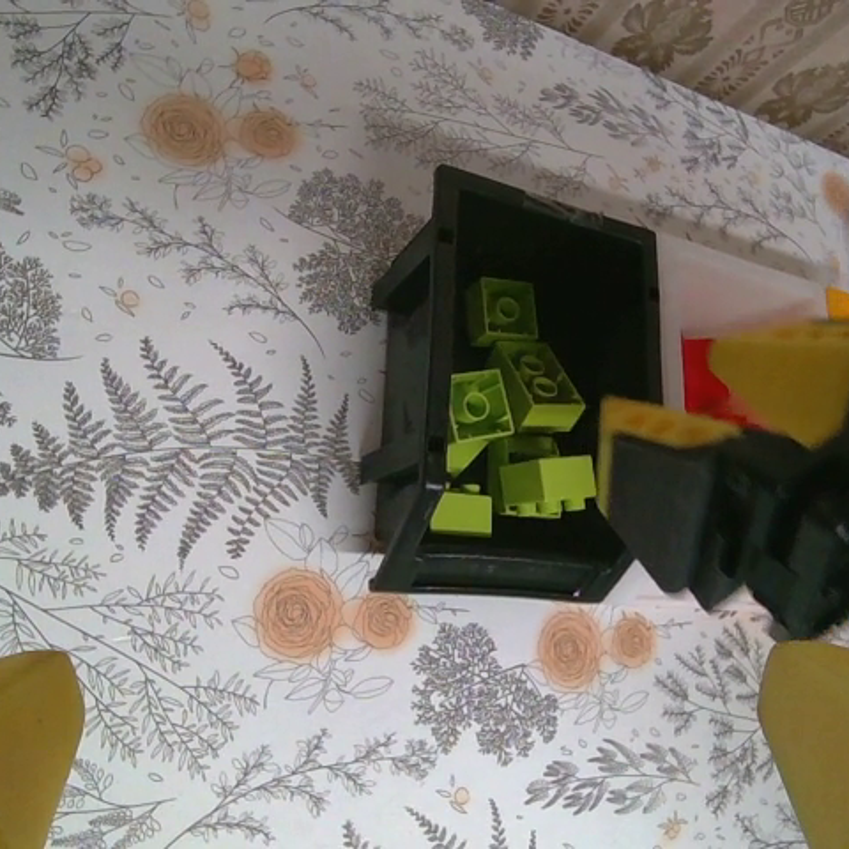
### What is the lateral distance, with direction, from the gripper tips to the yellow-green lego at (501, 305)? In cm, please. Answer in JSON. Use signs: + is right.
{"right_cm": 4.7}

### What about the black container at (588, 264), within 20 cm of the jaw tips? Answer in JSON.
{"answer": false}

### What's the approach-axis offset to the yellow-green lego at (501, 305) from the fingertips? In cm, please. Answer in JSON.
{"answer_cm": 28.6}

